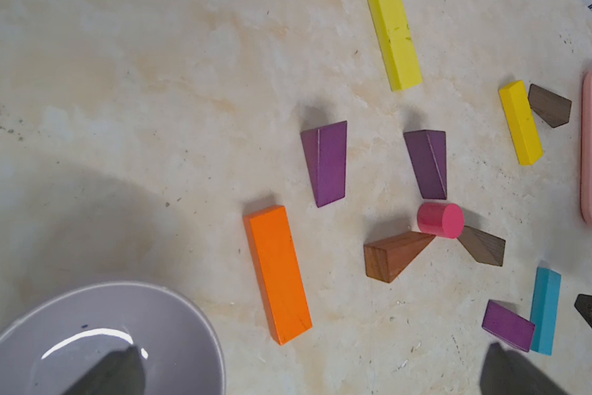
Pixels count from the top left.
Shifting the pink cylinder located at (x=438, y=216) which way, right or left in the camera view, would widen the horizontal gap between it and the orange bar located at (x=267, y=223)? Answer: right
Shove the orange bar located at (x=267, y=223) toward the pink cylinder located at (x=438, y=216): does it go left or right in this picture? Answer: right
